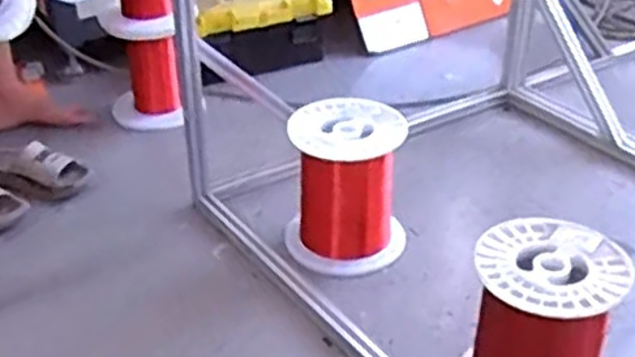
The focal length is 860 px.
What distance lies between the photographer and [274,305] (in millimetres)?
1393

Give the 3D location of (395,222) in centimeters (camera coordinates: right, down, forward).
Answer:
(13.7, 7.7, 150.5)

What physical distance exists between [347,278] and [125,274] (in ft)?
1.271

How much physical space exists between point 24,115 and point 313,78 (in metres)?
0.681

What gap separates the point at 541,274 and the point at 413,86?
1090 millimetres

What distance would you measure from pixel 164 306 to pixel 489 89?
96.9 cm

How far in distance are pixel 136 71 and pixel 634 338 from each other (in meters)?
1.154

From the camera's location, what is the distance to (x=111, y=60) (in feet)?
6.849

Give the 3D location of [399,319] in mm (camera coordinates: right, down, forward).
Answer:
(130, 224, 1353)

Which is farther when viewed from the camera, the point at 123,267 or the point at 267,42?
the point at 267,42

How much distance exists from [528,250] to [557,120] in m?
0.763

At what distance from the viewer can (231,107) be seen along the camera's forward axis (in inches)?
77.85

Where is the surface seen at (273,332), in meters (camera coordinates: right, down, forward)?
(-0.069, 0.239, 1.318)

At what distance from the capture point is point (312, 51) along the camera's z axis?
210.3 centimetres

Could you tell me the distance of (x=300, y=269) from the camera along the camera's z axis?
4.839 feet

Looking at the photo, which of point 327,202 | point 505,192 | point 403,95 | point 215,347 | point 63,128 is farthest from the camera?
point 403,95

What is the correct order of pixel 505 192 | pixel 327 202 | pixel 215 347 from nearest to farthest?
pixel 215 347 < pixel 327 202 < pixel 505 192

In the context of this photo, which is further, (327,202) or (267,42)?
(267,42)

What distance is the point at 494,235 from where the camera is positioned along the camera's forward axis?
3.773 ft

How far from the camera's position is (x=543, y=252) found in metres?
1.126

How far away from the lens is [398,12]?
223.5cm

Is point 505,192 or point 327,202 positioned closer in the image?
point 327,202

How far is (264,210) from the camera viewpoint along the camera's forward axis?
5.305 feet
